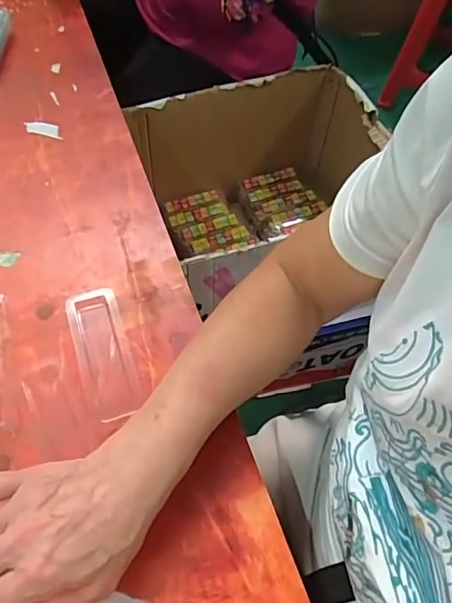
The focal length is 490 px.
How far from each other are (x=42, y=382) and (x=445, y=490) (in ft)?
1.04

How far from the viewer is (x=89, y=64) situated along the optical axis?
2.308ft

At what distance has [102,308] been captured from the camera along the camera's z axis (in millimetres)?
462

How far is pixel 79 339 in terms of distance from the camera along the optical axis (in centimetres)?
44.5

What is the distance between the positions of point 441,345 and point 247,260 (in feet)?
1.47

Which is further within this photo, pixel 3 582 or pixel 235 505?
pixel 235 505

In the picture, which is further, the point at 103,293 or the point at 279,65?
the point at 279,65

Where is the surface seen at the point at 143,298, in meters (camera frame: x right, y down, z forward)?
(-0.082, -0.003, 0.477)

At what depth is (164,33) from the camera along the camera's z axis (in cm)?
94.5

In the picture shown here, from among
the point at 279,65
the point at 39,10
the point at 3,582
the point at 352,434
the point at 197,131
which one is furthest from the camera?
the point at 279,65

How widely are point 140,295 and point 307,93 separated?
0.66 metres

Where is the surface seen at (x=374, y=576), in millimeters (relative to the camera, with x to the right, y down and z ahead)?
(84, 158, 296)

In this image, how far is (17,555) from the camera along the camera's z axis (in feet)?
0.95

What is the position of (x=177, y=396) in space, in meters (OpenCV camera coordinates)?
(-0.036, 0.068, 0.352)

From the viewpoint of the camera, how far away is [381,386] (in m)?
0.28

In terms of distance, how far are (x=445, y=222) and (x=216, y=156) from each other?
31.88 inches

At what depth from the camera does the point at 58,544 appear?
0.958 feet

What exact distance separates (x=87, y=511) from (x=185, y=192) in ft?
2.76

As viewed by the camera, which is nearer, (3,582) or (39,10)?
(3,582)

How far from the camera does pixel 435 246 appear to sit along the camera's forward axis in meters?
0.26

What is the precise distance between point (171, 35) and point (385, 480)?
89.9cm

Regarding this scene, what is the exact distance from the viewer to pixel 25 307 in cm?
46.2

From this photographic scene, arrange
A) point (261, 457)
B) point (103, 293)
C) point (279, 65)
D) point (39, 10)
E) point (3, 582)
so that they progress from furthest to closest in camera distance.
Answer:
point (279, 65)
point (39, 10)
point (261, 457)
point (103, 293)
point (3, 582)
